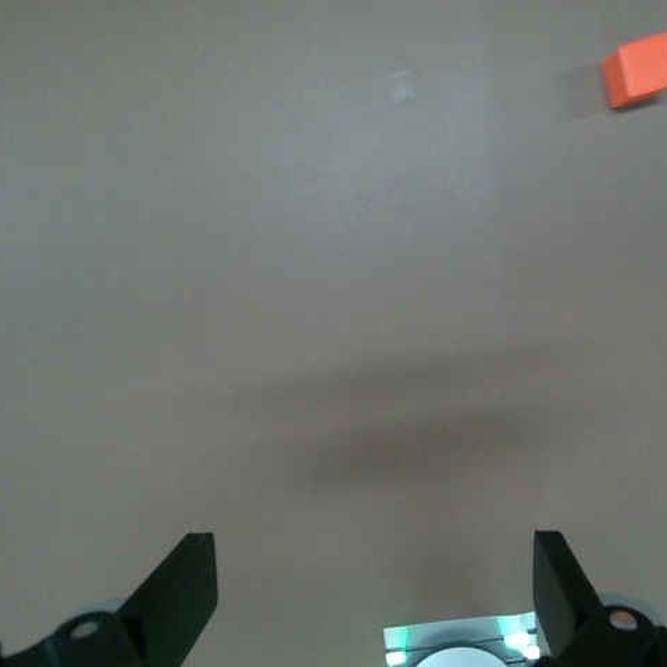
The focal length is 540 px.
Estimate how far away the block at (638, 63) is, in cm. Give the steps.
Real span ~ 5.4 cm
Edge pixels: (632, 42), (649, 97)
Span in pixels = sqrt((649 - 632)**2 + (97 - 42)**2) = 58 px
Depth = focal length * real span / span in pixels = 540 * 5.4 / 58 = 50.3 cm
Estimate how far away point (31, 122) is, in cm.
56.0
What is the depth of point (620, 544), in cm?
66.6
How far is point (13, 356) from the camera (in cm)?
60.8
